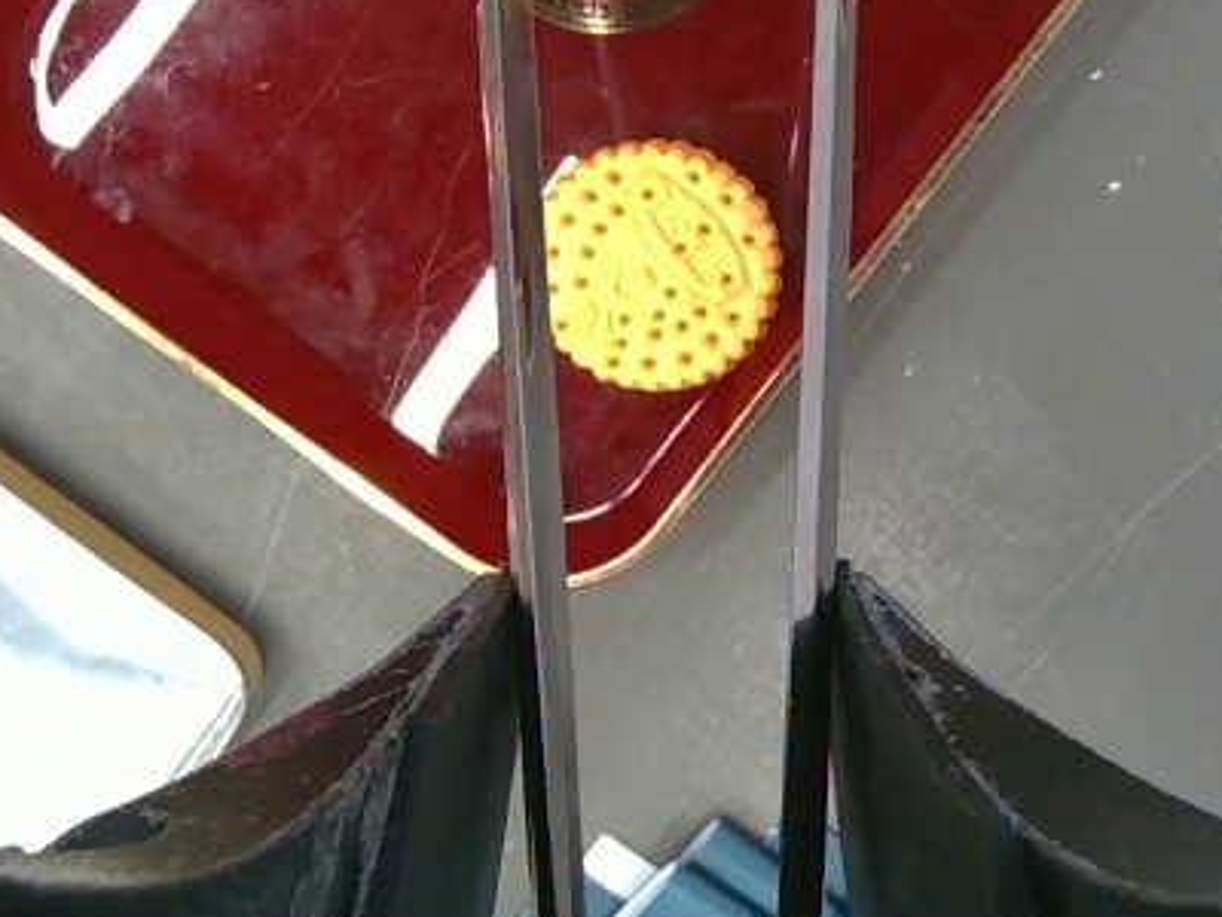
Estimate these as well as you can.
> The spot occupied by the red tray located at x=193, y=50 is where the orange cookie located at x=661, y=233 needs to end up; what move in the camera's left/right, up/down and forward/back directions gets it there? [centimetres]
left 9, then up 4, then forward 1
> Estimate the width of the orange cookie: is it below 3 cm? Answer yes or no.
no
